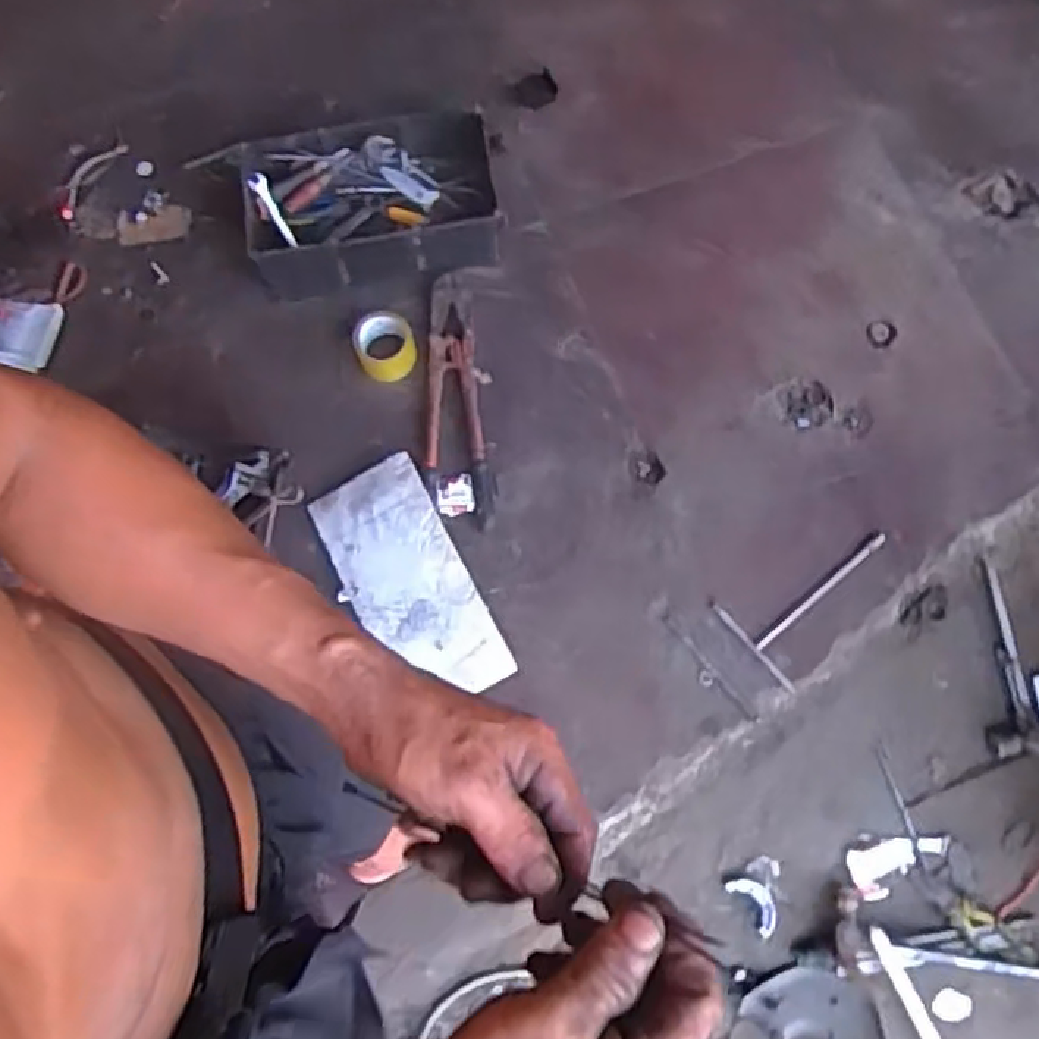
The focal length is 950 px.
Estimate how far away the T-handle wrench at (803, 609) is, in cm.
138.9
